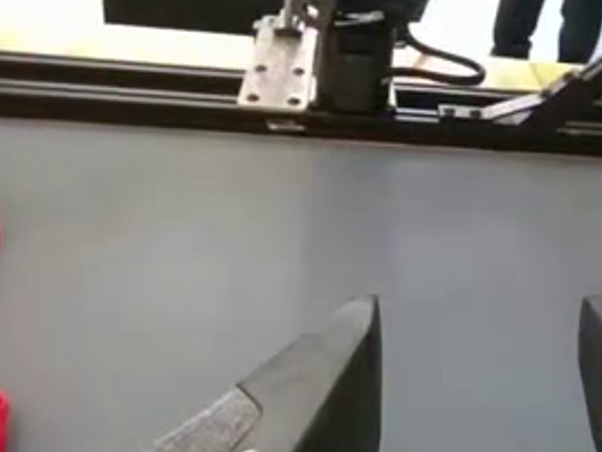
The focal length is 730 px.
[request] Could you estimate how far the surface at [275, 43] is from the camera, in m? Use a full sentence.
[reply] The depth of the surface at [275, 43] is 0.628 m.
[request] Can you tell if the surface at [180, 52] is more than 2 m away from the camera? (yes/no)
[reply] no
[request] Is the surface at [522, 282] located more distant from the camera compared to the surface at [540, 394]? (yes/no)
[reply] yes
